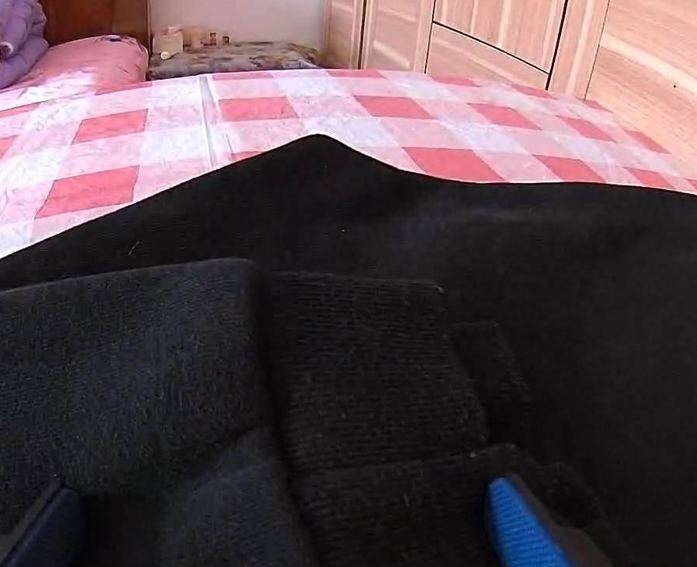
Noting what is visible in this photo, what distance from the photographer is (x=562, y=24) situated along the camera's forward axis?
0.620 m

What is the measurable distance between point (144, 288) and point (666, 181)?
18.88 inches

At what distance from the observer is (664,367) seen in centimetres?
17.9

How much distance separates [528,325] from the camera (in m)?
0.181

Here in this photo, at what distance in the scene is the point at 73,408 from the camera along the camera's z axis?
0.104 meters

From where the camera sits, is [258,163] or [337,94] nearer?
[258,163]

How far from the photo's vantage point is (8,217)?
0.226m

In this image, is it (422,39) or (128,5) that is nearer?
(422,39)

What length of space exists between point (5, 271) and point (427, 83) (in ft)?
1.435

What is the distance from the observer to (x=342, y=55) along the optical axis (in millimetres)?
1516

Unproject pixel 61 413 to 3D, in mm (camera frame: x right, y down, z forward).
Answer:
(-72, 31, 102)

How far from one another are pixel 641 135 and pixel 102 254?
0.608 meters

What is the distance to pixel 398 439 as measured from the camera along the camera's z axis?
114 millimetres

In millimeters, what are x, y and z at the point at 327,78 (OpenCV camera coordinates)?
(-16, -201, 443)

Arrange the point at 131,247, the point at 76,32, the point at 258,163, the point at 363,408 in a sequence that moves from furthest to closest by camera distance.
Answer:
1. the point at 76,32
2. the point at 258,163
3. the point at 131,247
4. the point at 363,408

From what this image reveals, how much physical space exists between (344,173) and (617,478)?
17.0cm

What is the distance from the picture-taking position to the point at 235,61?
4.334 feet

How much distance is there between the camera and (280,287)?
0.440ft

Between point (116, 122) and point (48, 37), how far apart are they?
1.301 meters

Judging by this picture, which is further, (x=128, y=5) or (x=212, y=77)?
(x=128, y=5)

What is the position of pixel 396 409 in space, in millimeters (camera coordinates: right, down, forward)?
(13, 32, 120)

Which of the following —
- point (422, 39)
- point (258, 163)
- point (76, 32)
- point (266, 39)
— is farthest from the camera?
point (266, 39)

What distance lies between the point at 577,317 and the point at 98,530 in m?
0.189
